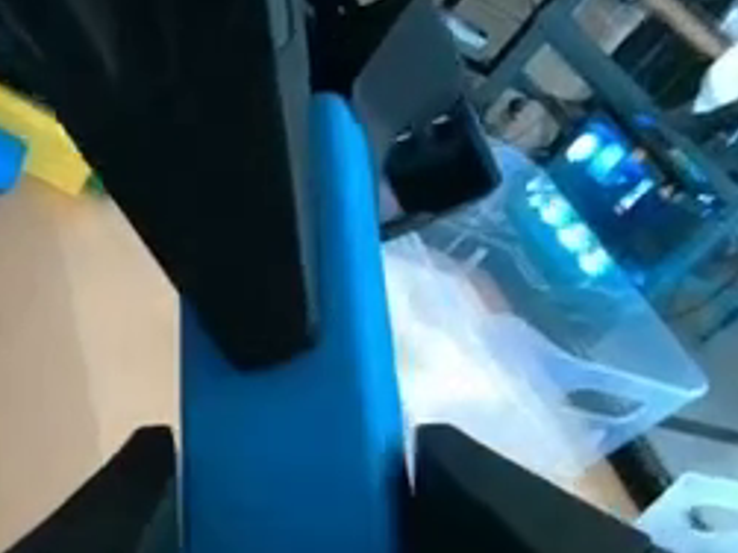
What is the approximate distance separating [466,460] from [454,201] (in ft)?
0.466

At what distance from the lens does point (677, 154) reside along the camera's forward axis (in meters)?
3.318

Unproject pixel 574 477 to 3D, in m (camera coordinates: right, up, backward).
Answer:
(0.108, -0.110, -0.540)

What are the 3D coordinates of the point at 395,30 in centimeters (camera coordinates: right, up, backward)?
(0.4, 4.0, -15.9)

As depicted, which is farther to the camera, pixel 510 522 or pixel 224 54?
pixel 224 54

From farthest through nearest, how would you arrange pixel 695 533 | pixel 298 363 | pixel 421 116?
pixel 695 533
pixel 421 116
pixel 298 363

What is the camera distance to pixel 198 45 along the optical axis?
122 mm

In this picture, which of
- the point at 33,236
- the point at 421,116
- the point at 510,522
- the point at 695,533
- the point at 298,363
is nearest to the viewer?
the point at 510,522

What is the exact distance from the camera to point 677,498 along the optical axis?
416 mm

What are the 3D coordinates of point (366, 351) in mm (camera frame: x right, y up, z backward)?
(-1, -9, -110)

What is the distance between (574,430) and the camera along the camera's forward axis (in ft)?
1.641

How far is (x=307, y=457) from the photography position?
0.340 ft

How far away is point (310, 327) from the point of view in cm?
10.8

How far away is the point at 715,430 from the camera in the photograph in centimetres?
331.0

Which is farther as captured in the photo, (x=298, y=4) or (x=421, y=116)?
(x=421, y=116)

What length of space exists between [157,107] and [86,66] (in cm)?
1.3

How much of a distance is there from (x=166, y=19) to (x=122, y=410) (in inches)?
9.83

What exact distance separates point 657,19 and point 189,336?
12.787ft

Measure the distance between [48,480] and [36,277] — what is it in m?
0.103

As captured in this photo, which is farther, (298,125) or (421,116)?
(421,116)

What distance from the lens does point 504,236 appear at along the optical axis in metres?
0.651

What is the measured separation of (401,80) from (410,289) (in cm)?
33.4

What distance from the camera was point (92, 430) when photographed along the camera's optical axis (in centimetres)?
33.4
